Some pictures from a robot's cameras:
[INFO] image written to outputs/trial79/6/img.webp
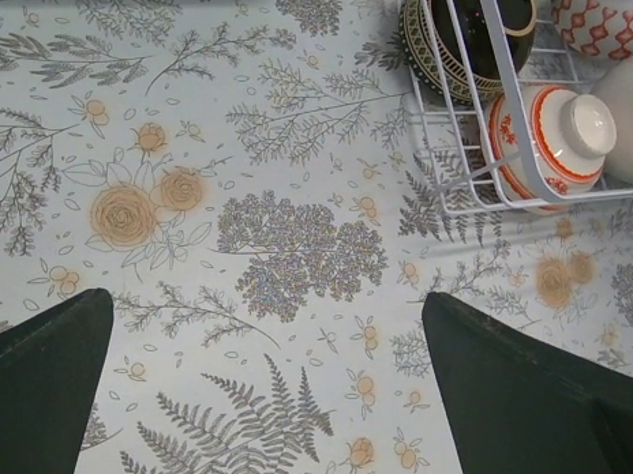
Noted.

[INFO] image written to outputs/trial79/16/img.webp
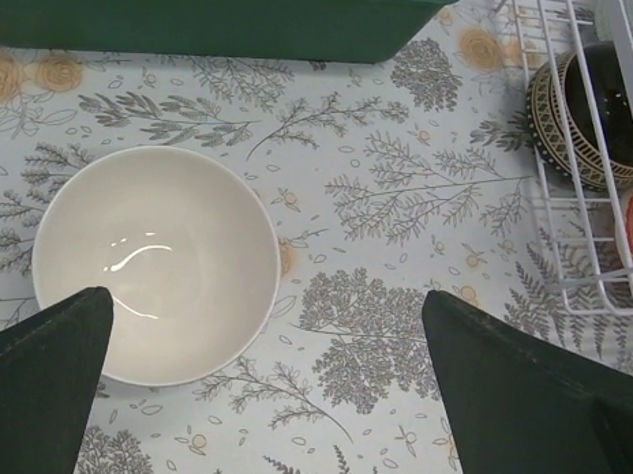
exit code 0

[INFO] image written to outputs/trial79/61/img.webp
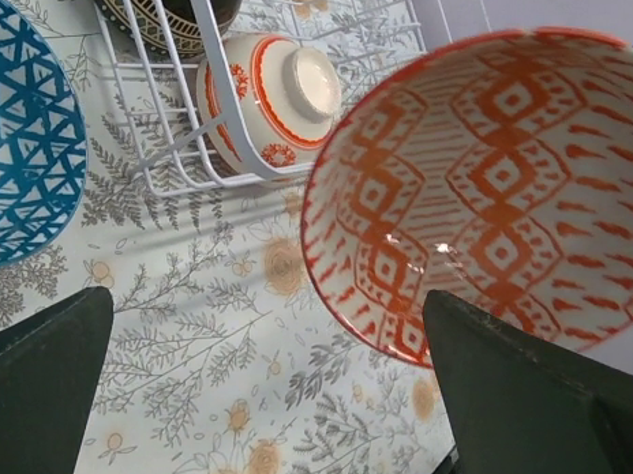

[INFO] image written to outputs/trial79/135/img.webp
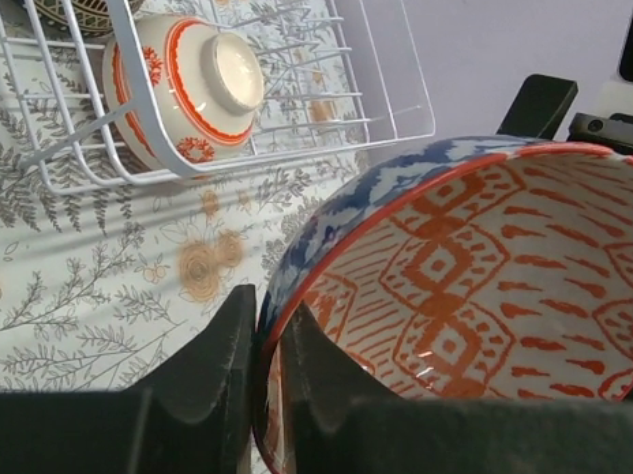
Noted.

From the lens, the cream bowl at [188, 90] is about 30.4 centimetres away.
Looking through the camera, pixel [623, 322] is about 16.0 centimetres away.
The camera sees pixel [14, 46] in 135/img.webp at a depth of 28.1 centimetres.
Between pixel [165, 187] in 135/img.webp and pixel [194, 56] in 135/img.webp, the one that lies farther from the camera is pixel [165, 187] in 135/img.webp.
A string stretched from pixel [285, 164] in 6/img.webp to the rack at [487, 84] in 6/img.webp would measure 17.1 centimetres.
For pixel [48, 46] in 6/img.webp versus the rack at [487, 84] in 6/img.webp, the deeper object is the rack at [487, 84] in 6/img.webp.
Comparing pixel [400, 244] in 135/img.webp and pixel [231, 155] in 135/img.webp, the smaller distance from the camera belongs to pixel [400, 244] in 135/img.webp.
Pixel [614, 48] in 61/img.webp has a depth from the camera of 14.9 centimetres.
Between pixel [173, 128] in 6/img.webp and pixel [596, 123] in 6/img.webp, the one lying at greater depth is pixel [596, 123] in 6/img.webp.
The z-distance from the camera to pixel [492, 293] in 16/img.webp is 38.2 centimetres.
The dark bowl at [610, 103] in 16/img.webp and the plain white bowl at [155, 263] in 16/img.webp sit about 30.6 centimetres from each other.
